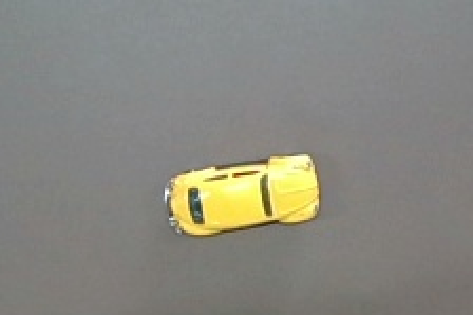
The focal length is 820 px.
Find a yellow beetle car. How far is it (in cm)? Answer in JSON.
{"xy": [220, 197], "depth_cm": 57.0}
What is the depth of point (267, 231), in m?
0.61
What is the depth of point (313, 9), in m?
0.57
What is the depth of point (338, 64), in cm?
58.2
